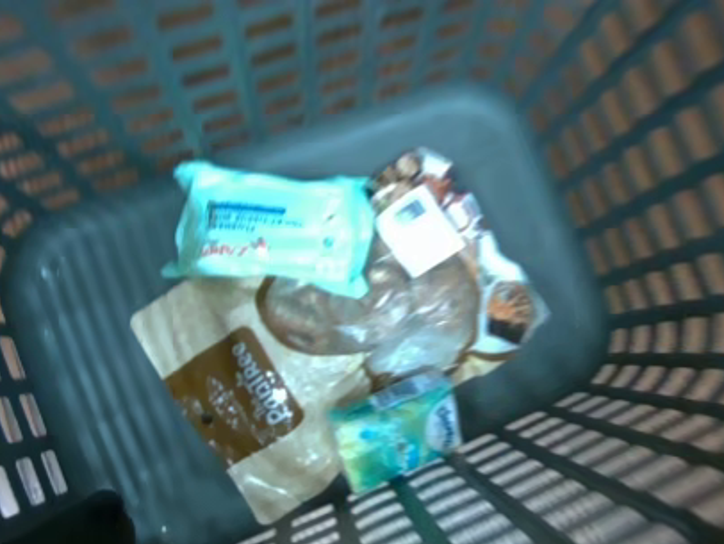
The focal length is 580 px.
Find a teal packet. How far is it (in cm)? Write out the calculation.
Location: (268, 225)
Edge pixels: (181, 218), (371, 239)
Apparent span = √((371 − 181)² + (239 − 218)²) = 191 px
Actual span ≈ 12.0 cm
Depth = focal length × actual span / apparent span = 580 × 12.0 / 191 = 36.4 cm
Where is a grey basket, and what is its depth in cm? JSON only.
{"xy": [699, 150], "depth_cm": 27.9}
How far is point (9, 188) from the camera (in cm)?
31.0
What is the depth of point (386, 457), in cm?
34.7
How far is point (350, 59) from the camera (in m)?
0.33
